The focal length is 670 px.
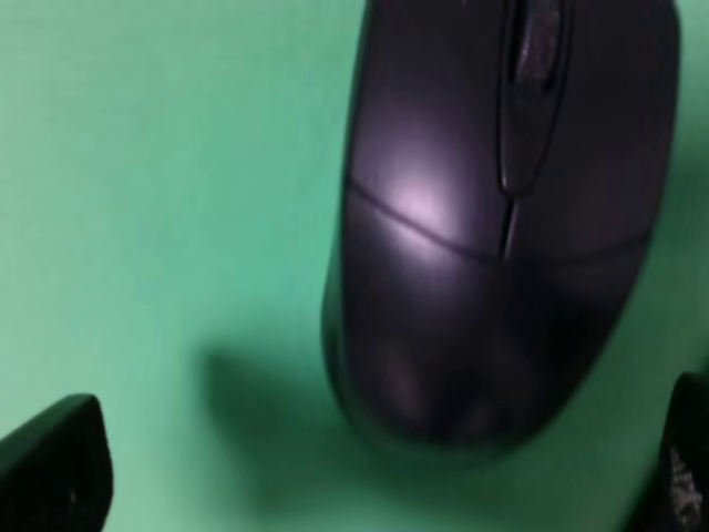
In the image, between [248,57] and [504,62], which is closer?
[504,62]

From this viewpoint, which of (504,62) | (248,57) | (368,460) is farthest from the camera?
(368,460)

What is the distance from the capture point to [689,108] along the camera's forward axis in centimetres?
14.2

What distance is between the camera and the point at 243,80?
5.54 inches

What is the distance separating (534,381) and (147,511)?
10.4 centimetres

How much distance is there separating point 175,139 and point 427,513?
105 millimetres

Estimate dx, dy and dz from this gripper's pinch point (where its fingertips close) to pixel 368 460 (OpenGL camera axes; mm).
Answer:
(-2, -15, -37)

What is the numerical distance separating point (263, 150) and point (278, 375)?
0.051 m

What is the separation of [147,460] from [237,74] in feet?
0.303

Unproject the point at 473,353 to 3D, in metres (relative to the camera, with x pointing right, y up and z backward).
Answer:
(0.019, -0.014, -0.112)

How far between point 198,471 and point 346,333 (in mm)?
68

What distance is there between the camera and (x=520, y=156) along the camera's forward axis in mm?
106

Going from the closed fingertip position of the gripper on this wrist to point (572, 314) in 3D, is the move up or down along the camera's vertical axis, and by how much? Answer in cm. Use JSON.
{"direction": "up", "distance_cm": 2.3}

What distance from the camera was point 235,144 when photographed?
144 millimetres

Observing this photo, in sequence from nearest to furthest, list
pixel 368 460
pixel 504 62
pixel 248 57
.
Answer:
pixel 504 62 < pixel 248 57 < pixel 368 460

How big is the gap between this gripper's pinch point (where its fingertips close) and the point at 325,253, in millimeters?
43

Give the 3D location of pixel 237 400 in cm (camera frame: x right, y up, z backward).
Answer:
(-2.9, -3.0, -15.7)

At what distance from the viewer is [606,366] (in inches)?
6.10

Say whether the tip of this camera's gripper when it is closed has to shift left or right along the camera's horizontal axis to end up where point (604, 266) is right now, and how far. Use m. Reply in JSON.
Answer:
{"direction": "right", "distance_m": 0.036}

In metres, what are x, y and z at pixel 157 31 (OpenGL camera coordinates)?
(-0.041, 0.048, -0.138)

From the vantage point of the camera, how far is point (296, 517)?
0.164 metres

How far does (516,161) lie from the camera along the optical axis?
10.6cm

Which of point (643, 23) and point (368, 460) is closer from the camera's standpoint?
point (643, 23)

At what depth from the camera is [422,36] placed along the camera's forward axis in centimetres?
10.8

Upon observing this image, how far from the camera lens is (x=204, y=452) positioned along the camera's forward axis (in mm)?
161

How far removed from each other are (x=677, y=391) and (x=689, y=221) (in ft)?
0.144

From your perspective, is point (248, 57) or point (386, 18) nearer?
point (386, 18)
